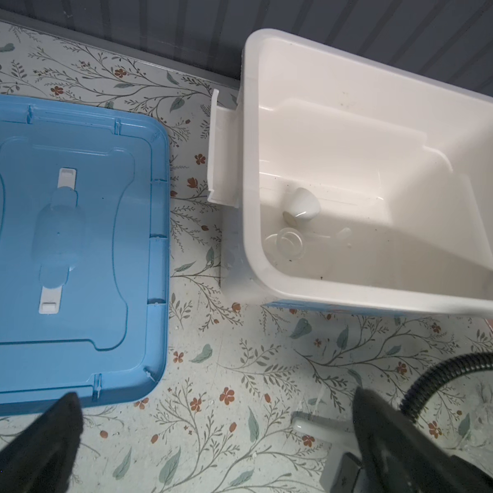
### To look directly at the white bin at pixel (408, 152), should a person facing the camera head-on turn left or right?
left

### Which side, left or right, should the arm veer to deliberately nudge the white bin at pixel (408, 152)?
right

